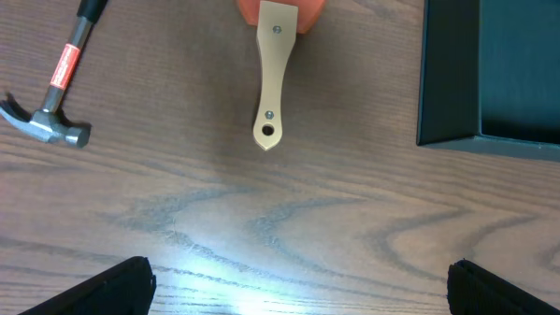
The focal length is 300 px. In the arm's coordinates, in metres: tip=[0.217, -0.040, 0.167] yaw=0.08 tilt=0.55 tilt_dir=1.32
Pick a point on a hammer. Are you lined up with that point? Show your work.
Hammer: at (42, 125)
Spot straight below the gripper: (261, 217)
Offset right in the picture: about -0.169 m
Offset up in the picture: about 0.071 m
Picture right, in the arm's axes = (cos(yaw), sin(yaw)) = (cos(0.08), sin(0.08)) = (0.997, 0.080)
Picture up, in the arm's axes = (-sin(yaw), cos(yaw)) = (-0.080, 0.997)
Move = offset right * picture right + offset up * picture up = -0.169 * (0.997, 0.080) + 0.071 * (-0.080, 0.997) = (-0.174, 0.057) m
New position = tip + move = (0.217, -0.040) + (-0.174, 0.057) = (0.043, 0.017) m
Length of the move = sqrt((-0.174)^2 + 0.057^2) = 0.183 m
Lined up (within 0.02 m)? 0.183 >= 0.02, so no
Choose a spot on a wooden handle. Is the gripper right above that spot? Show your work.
Wooden handle: at (277, 23)
Spot straight below the gripper: (261, 217)
Offset right in the picture: about 0.009 m
Offset up in the picture: about 0.169 m
Picture right, in the arm's axes = (cos(yaw), sin(yaw)) = (cos(0.08), sin(0.08)) = (0.997, 0.080)
Picture up, in the arm's axes = (-sin(yaw), cos(yaw)) = (-0.080, 0.997)
Move = offset right * picture right + offset up * picture up = 0.009 * (0.997, 0.080) + 0.169 * (-0.080, 0.997) = (-0.005, 0.169) m
New position = tip + move = (0.217, -0.040) + (-0.005, 0.169) = (0.212, 0.129) m
Length of the move = sqrt((-0.005)^2 + 0.169^2) = 0.169 m
Lined up (within 0.02 m)? 0.169 >= 0.02, so no
